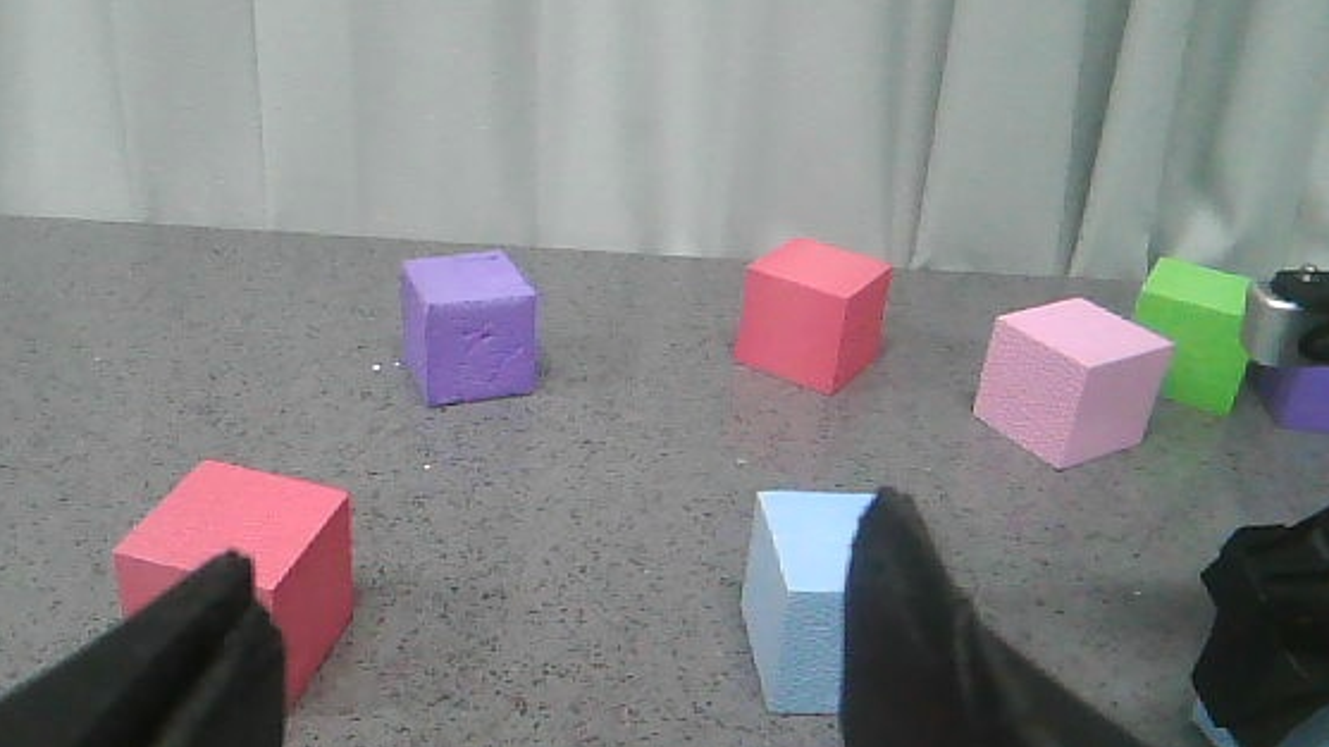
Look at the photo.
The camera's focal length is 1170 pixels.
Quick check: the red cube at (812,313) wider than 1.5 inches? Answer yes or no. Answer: Yes.
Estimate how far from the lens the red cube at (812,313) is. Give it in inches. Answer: 25.0
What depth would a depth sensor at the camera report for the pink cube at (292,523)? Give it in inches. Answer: 16.5
